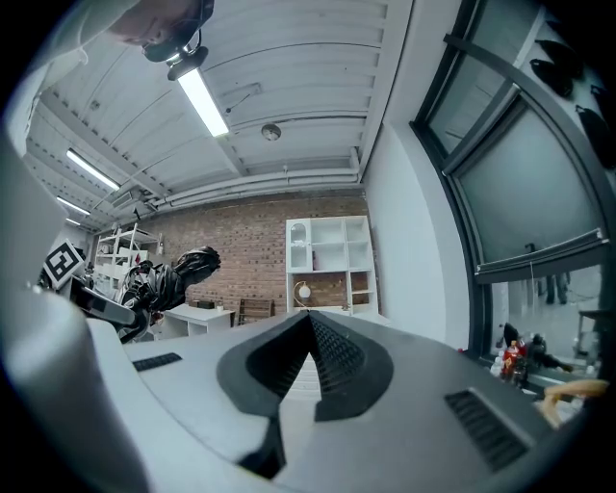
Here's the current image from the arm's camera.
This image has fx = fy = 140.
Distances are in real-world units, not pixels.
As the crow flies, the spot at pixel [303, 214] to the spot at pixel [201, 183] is 207.7 centimeters.
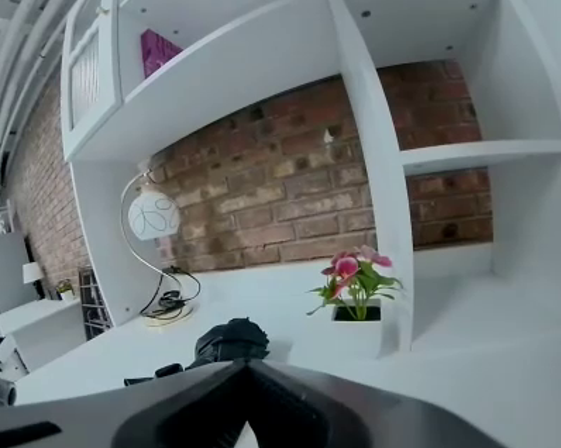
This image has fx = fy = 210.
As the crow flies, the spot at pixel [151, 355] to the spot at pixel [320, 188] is 56.0 centimeters.
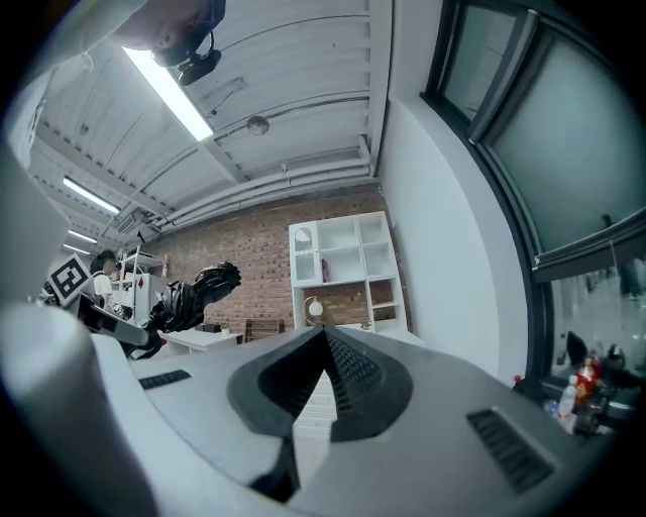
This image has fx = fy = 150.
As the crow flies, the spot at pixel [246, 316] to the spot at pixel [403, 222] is 213.7 centimeters.
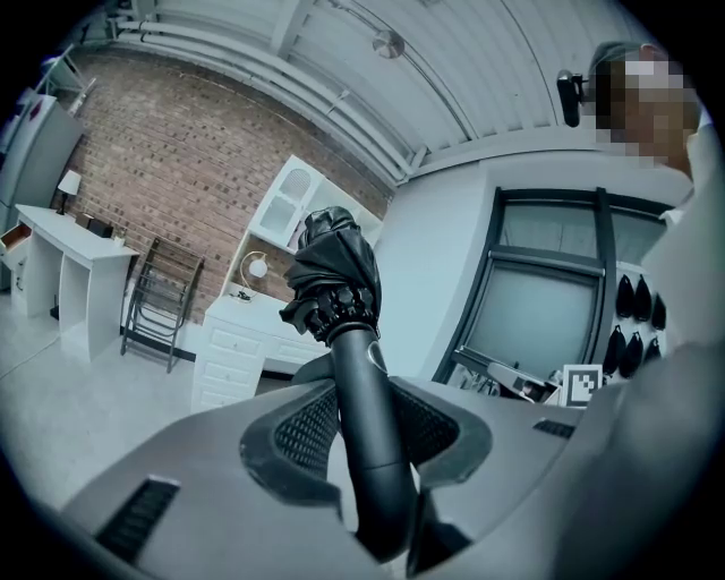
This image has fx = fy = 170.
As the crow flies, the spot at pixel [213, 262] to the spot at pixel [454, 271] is 187.5 centimeters.
